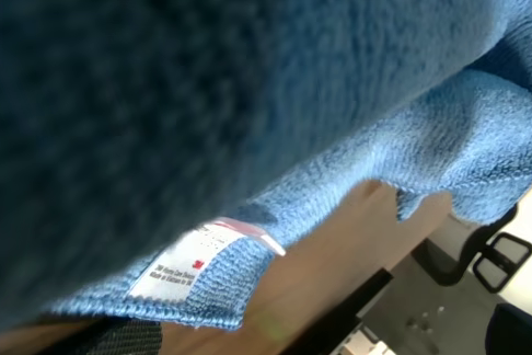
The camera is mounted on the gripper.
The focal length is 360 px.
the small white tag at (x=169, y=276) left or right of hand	left
